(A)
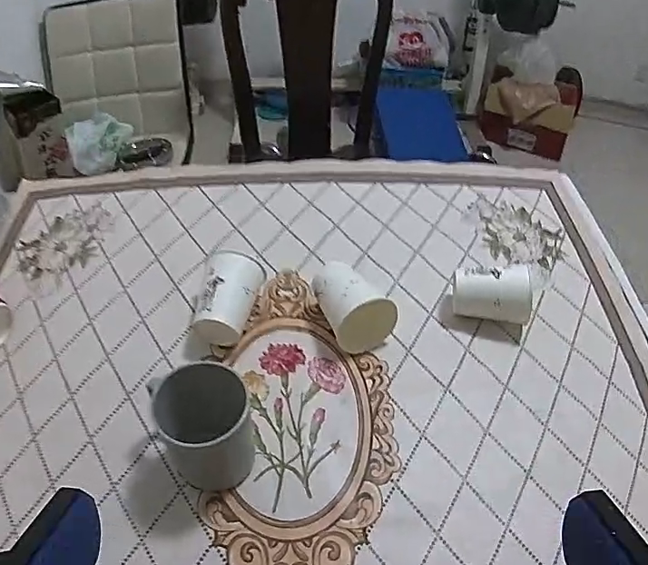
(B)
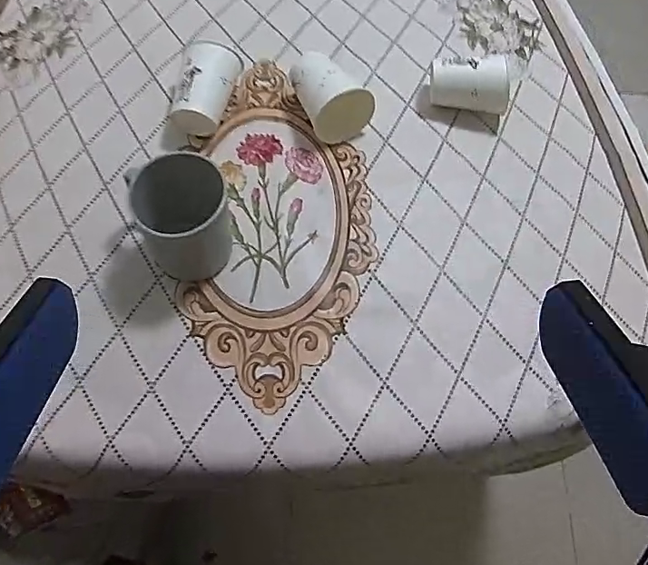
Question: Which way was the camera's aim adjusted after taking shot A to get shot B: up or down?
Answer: down

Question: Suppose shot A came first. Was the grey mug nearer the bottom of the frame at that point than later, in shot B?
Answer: yes

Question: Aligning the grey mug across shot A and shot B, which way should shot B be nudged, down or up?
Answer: down

